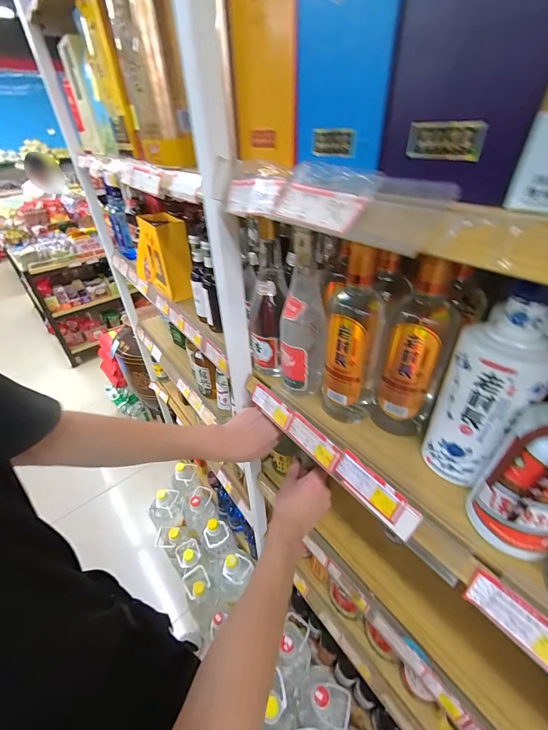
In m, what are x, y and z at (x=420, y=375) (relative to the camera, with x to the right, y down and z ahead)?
(0.173, 0.013, 0.366)

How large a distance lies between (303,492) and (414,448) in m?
0.190

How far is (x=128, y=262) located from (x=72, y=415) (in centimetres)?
77.4

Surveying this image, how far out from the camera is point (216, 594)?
1235 mm

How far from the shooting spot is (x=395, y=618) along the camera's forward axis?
515 millimetres

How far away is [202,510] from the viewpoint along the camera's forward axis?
1469 mm

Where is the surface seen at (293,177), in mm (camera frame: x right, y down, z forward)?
(18, -177, 293)

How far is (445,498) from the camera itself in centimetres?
36.5

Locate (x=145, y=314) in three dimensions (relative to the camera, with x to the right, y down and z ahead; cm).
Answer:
(-63.7, -25.1, 153.9)

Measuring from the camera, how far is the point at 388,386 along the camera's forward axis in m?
0.401

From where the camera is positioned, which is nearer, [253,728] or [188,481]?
[253,728]

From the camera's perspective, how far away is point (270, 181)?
31.8 centimetres

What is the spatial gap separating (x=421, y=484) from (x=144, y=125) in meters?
0.646

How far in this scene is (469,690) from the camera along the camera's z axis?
0.446 meters

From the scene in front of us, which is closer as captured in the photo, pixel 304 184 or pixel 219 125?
pixel 304 184

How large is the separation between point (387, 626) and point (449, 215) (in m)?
0.615

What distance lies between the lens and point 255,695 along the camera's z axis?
0.318 m

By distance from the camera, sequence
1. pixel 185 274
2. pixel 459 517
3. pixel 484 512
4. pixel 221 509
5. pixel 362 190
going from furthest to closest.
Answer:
pixel 221 509 → pixel 185 274 → pixel 459 517 → pixel 484 512 → pixel 362 190

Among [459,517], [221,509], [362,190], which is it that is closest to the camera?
[362,190]

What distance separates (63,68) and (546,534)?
132.2cm

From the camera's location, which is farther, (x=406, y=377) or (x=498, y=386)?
(x=406, y=377)

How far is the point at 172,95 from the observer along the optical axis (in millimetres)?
436

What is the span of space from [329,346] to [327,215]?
0.575 ft
